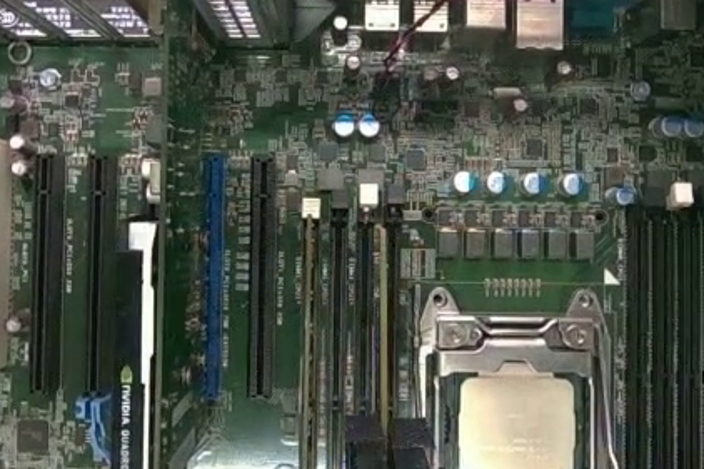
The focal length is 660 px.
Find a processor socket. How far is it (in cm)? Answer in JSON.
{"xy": [512, 424], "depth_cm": 24.5}
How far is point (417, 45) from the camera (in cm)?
25.5
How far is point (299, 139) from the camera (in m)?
0.256
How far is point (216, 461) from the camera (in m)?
0.250
